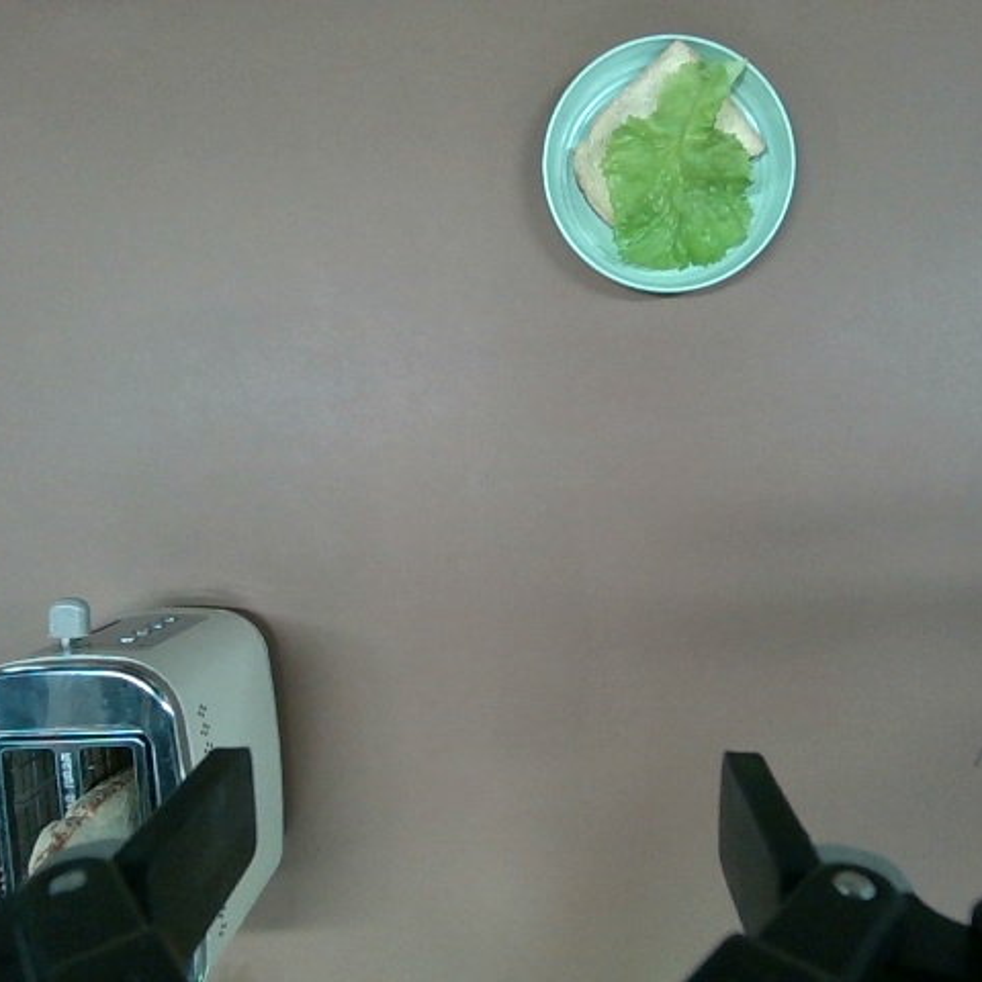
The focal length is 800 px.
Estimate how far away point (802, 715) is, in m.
0.67
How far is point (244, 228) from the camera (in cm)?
64.7
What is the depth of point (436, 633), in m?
0.67
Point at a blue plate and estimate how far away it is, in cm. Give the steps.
Location: (608, 72)
Edge pixels: (543, 163), (794, 163)
Size in pixels = 794 − 543 = 251 px
Physical size ≈ 19.6 cm
Depth = focal length × physical size / size in pixels = 800 × 19.6 / 251 = 62.5 cm
